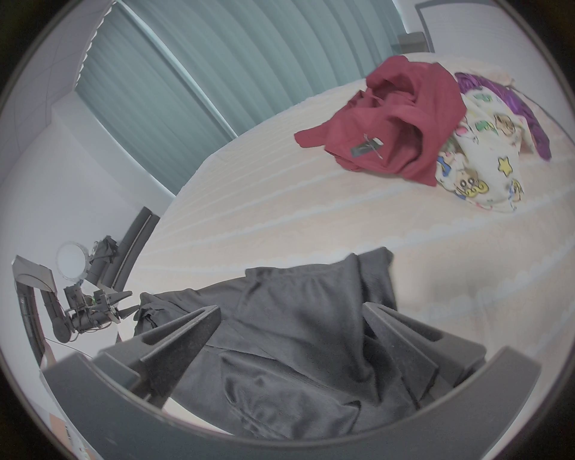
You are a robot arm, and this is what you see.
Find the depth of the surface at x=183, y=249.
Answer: 0.402 m
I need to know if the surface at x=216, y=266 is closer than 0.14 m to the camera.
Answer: No
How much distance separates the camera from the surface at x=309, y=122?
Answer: 0.503 m
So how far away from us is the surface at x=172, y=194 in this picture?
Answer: 2.110 m
